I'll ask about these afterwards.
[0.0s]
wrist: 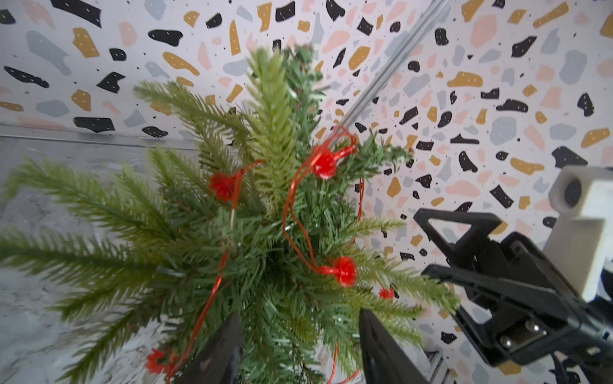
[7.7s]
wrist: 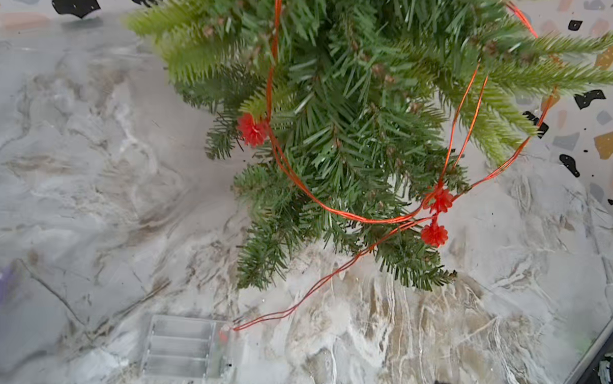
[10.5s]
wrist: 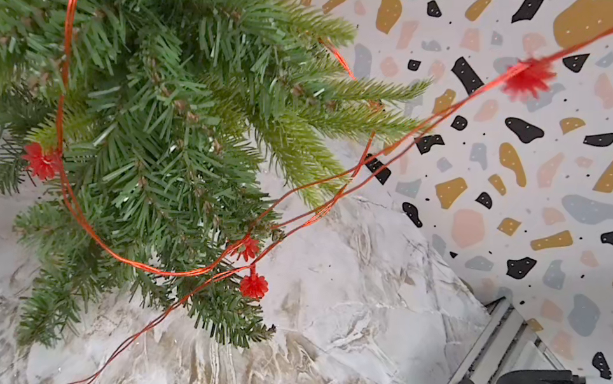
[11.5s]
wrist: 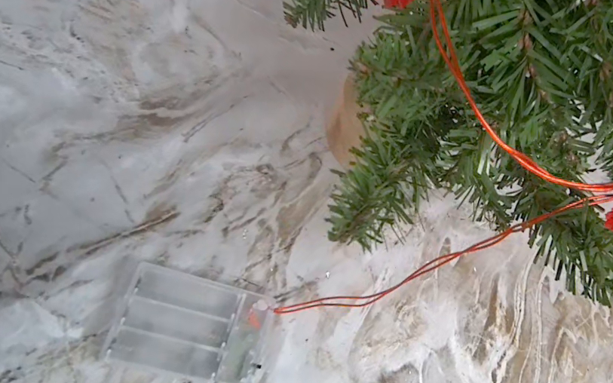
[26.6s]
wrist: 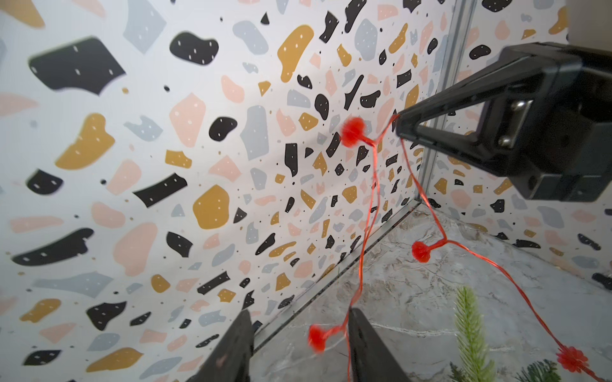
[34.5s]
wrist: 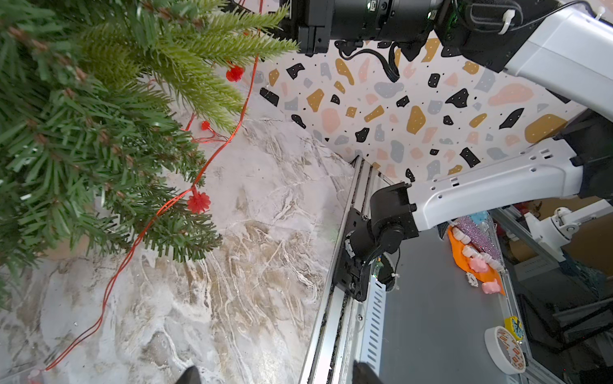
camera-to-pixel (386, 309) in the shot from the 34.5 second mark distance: 52.5 cm
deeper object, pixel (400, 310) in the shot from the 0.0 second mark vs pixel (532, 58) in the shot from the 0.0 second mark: Pixel (532, 58) in the shot from the 0.0 second mark
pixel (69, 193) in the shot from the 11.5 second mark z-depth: 34.4 cm
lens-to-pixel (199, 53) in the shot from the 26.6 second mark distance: 23.1 cm
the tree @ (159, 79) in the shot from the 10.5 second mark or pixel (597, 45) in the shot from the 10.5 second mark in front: The tree @ (159, 79) in the shot from the 10.5 second mark
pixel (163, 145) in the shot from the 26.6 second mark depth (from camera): 24.4 cm
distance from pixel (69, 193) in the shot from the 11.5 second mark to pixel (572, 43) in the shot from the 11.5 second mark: 29.1 cm
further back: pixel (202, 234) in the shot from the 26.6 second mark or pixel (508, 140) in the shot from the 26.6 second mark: Pixel (202, 234) in the shot from the 26.6 second mark
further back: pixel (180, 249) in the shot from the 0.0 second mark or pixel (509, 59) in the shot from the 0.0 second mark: Pixel (509, 59) in the shot from the 0.0 second mark
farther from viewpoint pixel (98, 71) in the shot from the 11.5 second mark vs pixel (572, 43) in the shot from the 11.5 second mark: Pixel (98, 71) in the shot from the 11.5 second mark
